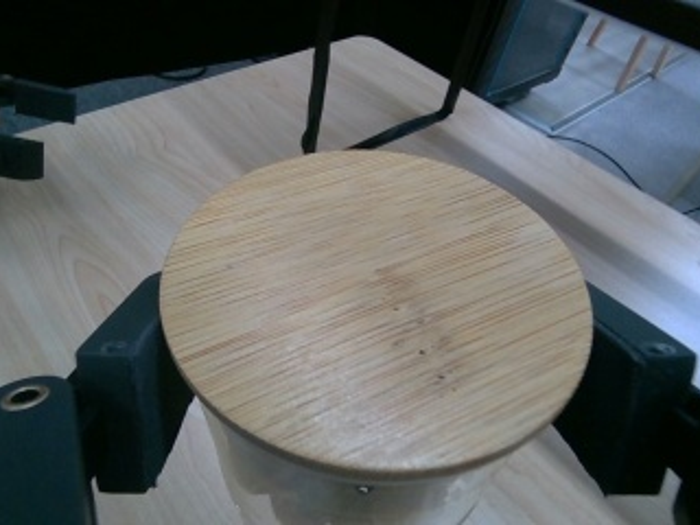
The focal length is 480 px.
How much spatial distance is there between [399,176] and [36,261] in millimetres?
310

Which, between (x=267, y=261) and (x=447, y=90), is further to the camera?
(x=447, y=90)

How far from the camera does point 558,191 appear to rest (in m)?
0.44

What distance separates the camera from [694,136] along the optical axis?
6.215ft

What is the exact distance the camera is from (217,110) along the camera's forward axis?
45.4 cm

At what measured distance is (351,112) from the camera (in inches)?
18.87

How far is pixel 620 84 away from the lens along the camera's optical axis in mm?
2089

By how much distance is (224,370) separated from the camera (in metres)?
0.06

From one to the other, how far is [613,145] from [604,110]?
27.5 centimetres

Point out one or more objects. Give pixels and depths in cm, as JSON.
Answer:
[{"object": "lid", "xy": [377, 305], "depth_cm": 7.3}]

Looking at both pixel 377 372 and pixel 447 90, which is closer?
pixel 377 372

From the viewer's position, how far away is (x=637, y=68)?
2.27 m

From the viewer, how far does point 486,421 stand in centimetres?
6.1

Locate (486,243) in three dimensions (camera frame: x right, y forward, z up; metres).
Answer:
(0.023, 0.084, 0.003)

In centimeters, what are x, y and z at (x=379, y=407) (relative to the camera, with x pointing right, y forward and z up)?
(0.4, 6.1, -1.9)

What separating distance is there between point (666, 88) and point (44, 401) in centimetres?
266.2

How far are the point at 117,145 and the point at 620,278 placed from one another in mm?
422

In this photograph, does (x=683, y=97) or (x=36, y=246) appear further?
(x=683, y=97)
